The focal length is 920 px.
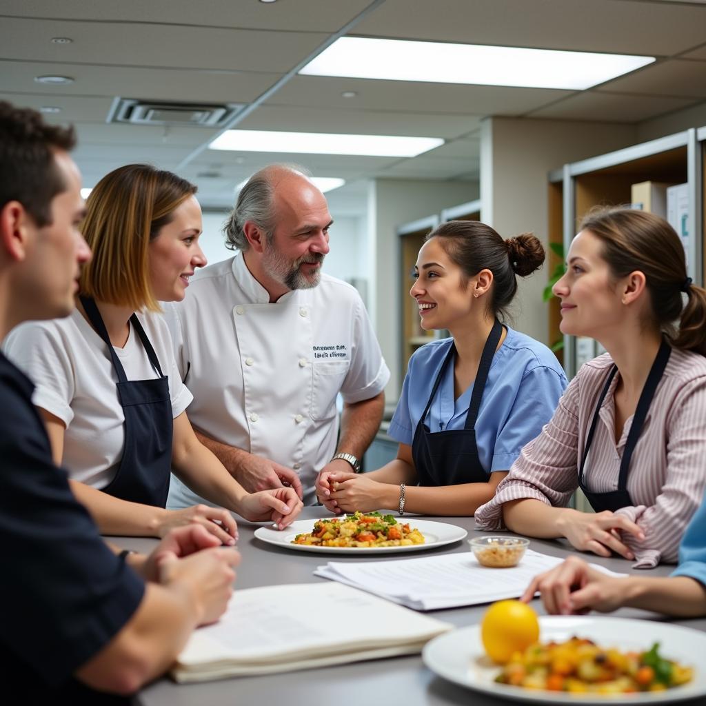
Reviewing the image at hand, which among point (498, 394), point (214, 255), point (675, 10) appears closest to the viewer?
point (498, 394)

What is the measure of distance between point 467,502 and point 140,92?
303 cm

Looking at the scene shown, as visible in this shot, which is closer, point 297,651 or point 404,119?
point 297,651

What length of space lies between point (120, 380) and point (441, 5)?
1.95m

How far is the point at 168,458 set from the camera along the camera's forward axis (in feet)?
6.79

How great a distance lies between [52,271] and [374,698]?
2.06ft

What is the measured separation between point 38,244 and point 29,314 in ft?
0.30

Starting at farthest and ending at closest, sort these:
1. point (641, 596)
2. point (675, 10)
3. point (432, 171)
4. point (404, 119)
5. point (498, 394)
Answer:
1. point (432, 171)
2. point (404, 119)
3. point (675, 10)
4. point (498, 394)
5. point (641, 596)

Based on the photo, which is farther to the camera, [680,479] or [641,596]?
[680,479]

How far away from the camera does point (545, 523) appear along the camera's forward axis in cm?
184

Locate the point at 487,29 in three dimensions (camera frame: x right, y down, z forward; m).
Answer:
(0.50, -1.21, 3.46)

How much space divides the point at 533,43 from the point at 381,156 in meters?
2.59

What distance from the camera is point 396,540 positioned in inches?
69.9

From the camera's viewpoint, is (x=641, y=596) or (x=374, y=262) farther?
(x=374, y=262)

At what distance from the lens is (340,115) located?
4.96 meters

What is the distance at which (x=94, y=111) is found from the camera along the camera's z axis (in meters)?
4.82

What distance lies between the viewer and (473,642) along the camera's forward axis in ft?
3.69

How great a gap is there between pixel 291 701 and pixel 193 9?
2.73 metres

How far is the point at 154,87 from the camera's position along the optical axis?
4.31m

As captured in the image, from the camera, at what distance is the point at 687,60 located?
12.8 ft

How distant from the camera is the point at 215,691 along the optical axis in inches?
40.8

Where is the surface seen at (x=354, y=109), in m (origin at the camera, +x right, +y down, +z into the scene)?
(0.01, -1.27, 4.83)

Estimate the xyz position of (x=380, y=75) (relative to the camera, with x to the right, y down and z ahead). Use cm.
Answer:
(12, -124, 411)
